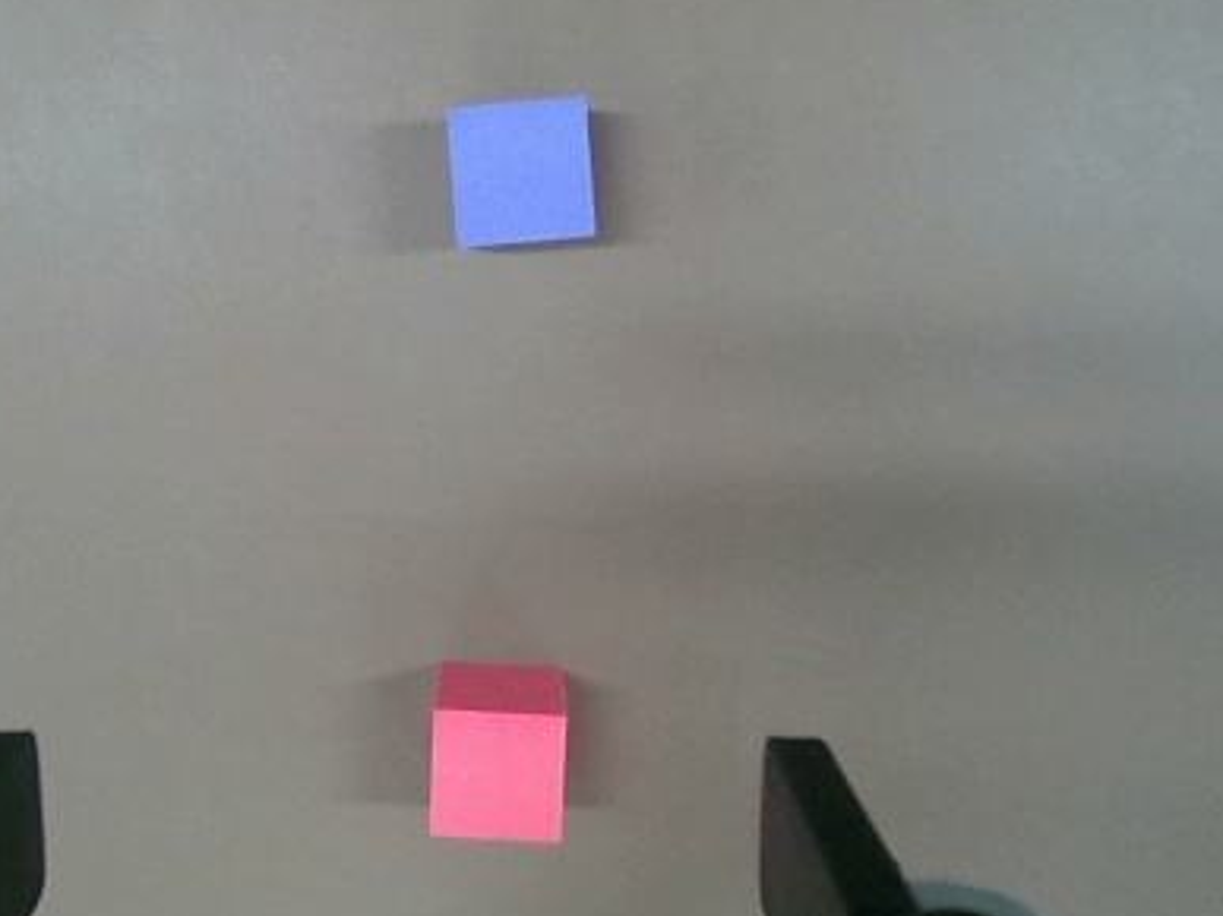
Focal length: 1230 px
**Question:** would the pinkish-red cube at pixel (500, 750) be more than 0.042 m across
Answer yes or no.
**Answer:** Yes.

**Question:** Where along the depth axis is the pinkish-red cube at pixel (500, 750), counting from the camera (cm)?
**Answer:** Around 56 cm.

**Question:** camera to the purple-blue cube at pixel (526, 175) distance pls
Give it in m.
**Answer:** Around 0.53 m.

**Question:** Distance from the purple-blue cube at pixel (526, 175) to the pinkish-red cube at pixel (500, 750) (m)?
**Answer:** Around 0.26 m.

